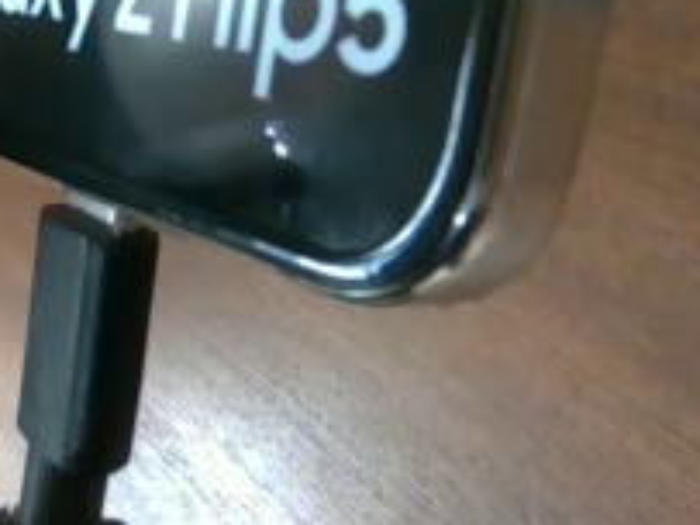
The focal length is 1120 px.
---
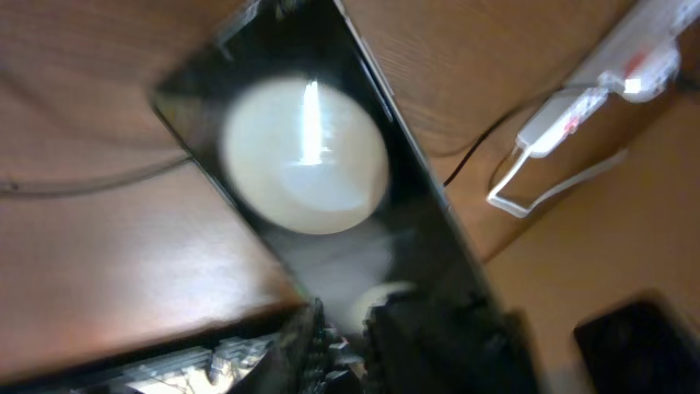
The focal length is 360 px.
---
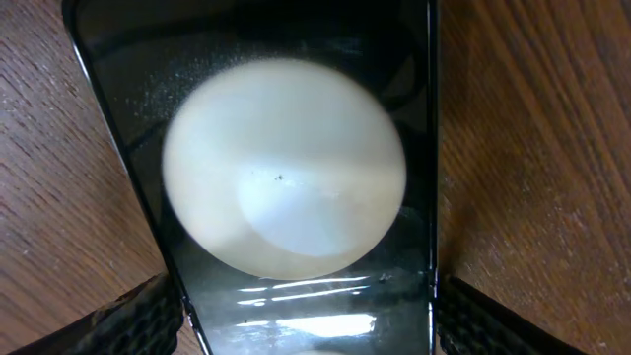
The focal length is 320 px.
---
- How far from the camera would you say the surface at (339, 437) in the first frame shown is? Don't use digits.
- forty centimetres
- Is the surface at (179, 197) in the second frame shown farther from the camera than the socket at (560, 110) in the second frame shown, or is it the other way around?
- the socket at (560, 110) in the second frame shown
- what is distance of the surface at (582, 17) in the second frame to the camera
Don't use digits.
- thirty-one centimetres
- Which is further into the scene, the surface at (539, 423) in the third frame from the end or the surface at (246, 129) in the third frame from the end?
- the surface at (539, 423) in the third frame from the end
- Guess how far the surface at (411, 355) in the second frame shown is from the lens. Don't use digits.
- seven centimetres
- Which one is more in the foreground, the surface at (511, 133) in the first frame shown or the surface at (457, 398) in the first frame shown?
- the surface at (511, 133) in the first frame shown
